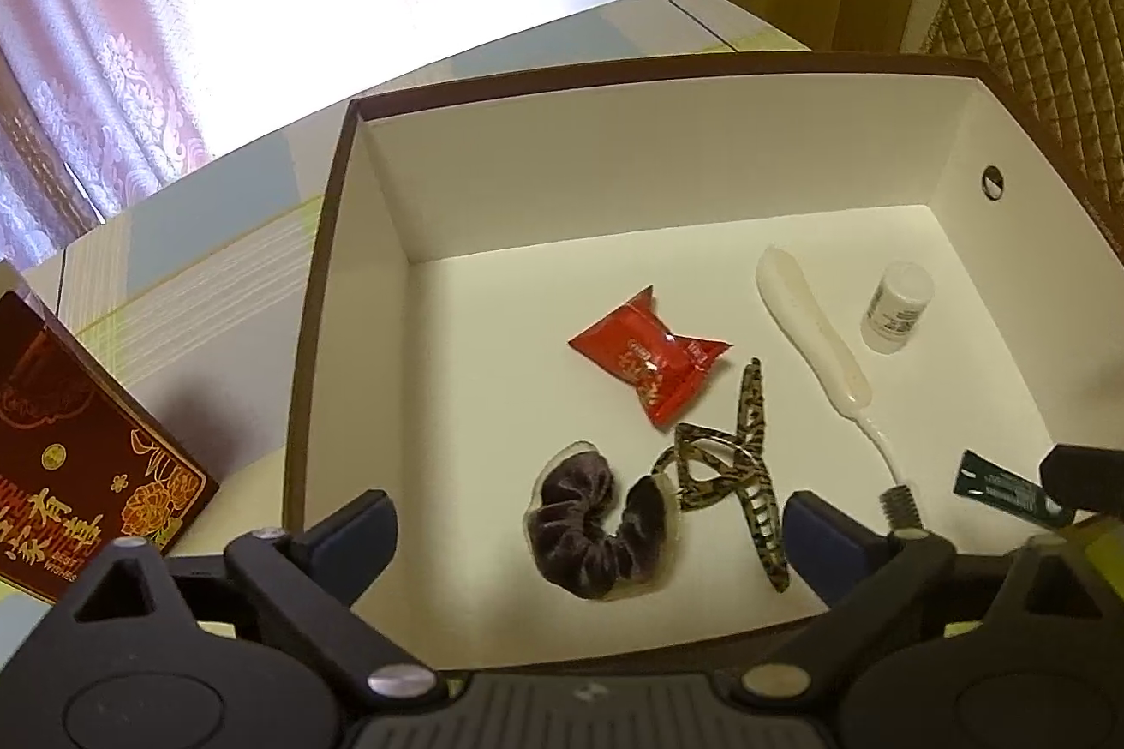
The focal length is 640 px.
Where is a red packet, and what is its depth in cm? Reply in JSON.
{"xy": [648, 362], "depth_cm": 29.1}
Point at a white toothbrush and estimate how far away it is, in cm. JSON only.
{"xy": [815, 335], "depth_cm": 31.4}
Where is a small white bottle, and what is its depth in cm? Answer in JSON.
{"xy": [897, 308], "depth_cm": 28.7}
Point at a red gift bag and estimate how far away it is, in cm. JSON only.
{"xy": [50, 464], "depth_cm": 17.7}
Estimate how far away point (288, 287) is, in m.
0.36
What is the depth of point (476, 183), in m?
0.32
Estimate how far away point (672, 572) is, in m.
0.26
